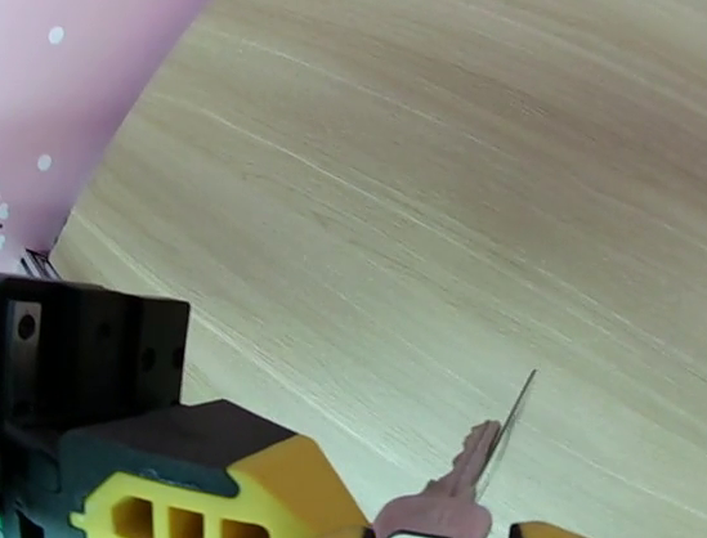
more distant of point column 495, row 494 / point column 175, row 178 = point column 175, row 178
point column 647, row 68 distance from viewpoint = 16.1 inches
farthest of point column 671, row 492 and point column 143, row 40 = point column 143, row 40
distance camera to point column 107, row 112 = 26.6 inches
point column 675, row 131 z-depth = 15.2 inches
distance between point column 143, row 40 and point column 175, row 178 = 10.1 inches
